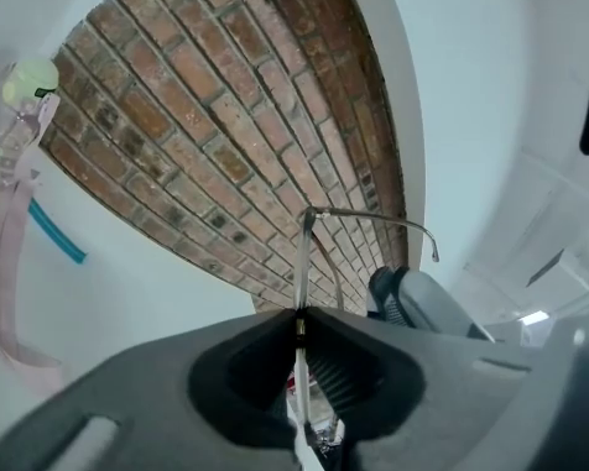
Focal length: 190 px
Quick one: pixel (232,267) or pixel (163,299), which is farther out from the camera? Given pixel (163,299) and pixel (232,267), the farther one from the lens is pixel (232,267).
Can you measure pixel (368,225) to the brick wall at (217,118)? Straight-line distance, pixel (368,225) to the brick wall at (217,118): 26.1 inches.
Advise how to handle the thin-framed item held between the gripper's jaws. Grip it lightly and move it slowly so its thin arms don't bend.
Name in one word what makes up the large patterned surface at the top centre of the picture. Bricks
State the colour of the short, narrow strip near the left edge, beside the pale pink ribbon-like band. Teal blue
How far off is pixel (317,234) from whoever took this picture? The camera sees pixel (317,234) at a depth of 24.8 inches.
How far away from the viewer does pixel (178,124) sit? The distance between the lens and pixel (178,124) is 11.1 inches.
